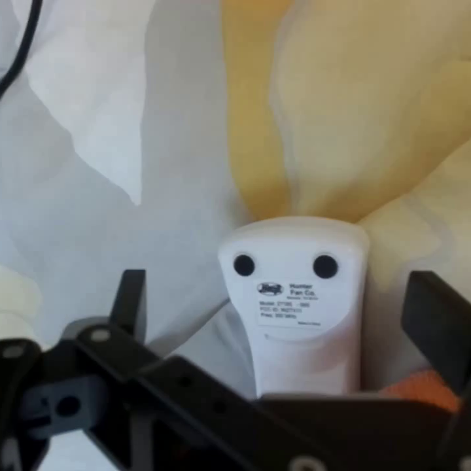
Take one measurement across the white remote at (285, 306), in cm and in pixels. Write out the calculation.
Actual size ≈ 5.3 cm
Endpoints: (235, 308), (361, 304)
Size in pixels = sqrt((361 - 235)^2 + (308 - 304)^2) = 126 px
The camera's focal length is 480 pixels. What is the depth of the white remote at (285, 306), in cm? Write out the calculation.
Depth = focal length * actual size / size in pixels = 480 * 5.3 / 126 = 20.2 cm
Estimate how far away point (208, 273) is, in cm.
24.2
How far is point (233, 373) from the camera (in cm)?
24.5
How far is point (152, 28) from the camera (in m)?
0.226
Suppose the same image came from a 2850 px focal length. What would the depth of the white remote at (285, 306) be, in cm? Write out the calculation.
Depth = focal length * actual size / size in pixels = 2850 * 5.3 / 126 = 119.9 cm
